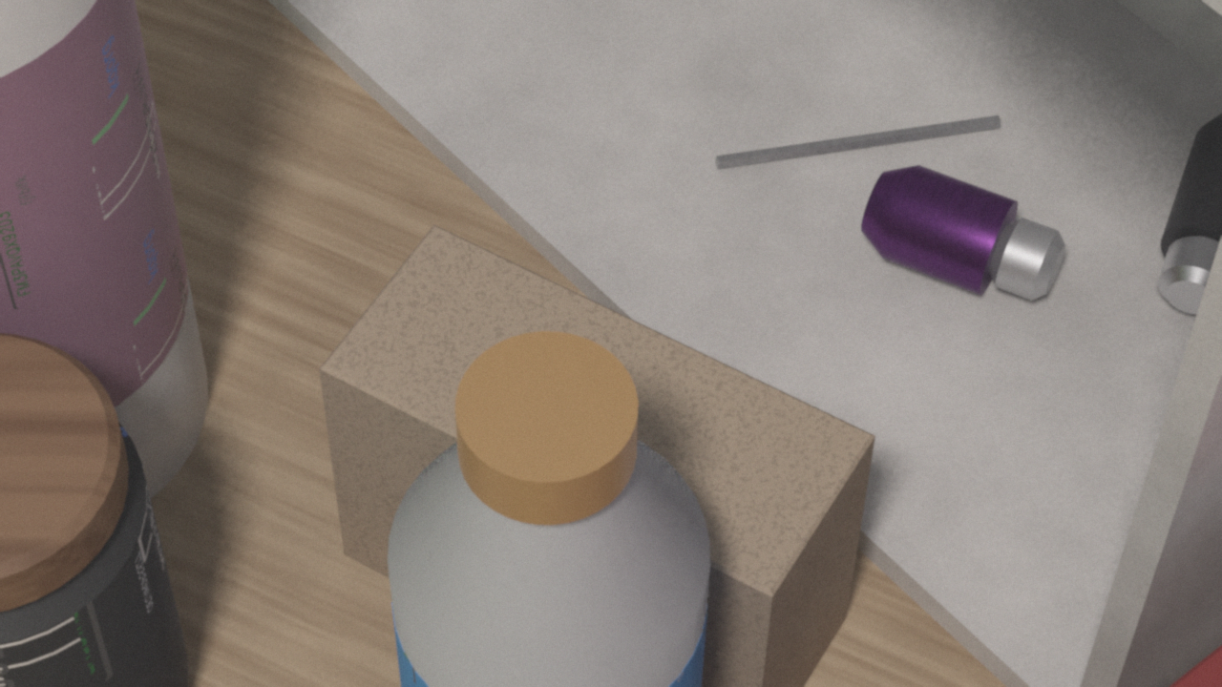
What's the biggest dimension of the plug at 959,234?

It comes to about 4.6 cm.

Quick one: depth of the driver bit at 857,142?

66.0 cm from the camera.

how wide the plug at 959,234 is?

Maybe 2.3 cm.

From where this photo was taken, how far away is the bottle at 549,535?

It's about 45.1 cm away.

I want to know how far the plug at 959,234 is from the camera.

Its depth is about 62.1 cm.

